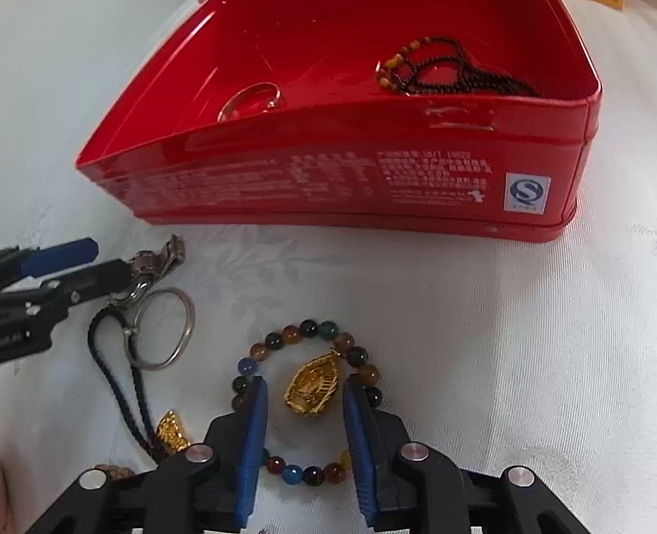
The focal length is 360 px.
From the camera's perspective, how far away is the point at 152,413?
15.1cm

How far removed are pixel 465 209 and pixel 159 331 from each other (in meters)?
0.16

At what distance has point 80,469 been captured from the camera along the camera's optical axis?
151 millimetres

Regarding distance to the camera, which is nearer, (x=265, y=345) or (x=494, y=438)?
(x=494, y=438)

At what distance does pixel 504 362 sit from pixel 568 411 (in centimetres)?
3.0

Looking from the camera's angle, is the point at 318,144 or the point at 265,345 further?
the point at 265,345

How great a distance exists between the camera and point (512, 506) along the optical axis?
0.05 metres

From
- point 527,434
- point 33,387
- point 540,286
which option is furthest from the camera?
point 33,387

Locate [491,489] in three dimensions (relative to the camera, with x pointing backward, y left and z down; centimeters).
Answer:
(-6.2, -3.7, 4.8)

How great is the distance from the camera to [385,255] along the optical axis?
0.14 meters

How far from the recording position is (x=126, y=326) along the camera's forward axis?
0.18 m

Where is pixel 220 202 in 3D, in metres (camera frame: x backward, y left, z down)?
(-0.165, 0.052, -0.032)

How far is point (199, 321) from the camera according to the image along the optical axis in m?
0.17

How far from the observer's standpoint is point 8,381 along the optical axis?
9.06 inches

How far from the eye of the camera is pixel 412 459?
0.07 m

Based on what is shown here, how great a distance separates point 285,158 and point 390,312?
6.9 centimetres

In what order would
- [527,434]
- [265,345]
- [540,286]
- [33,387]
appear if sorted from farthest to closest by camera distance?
[33,387], [265,345], [540,286], [527,434]

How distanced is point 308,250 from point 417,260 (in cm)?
5.0

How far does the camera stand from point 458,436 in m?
0.10

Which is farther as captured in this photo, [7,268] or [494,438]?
[7,268]

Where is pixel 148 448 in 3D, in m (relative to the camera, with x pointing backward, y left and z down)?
(-0.139, 0.086, 0.086)

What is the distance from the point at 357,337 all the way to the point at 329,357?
1.3 cm

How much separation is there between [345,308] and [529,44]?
0.648 feet
